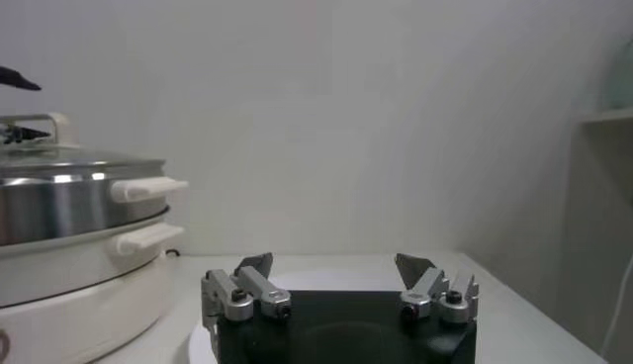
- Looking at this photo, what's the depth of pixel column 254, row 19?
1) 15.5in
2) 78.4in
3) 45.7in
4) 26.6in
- 4) 26.6in
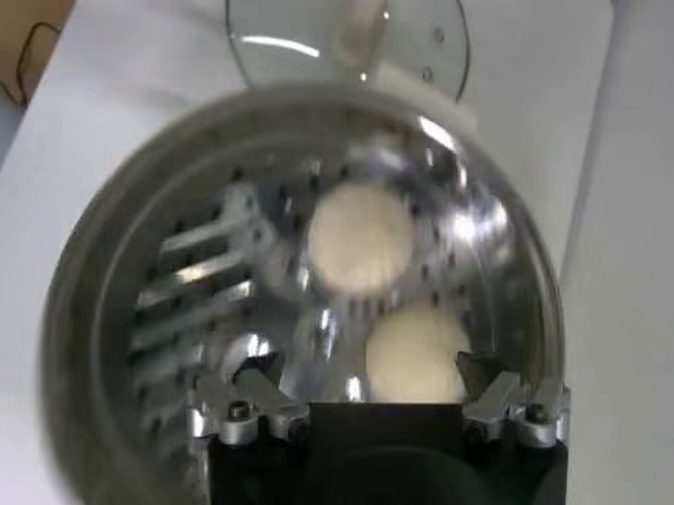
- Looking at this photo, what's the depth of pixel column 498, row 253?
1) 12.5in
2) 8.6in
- 1) 12.5in
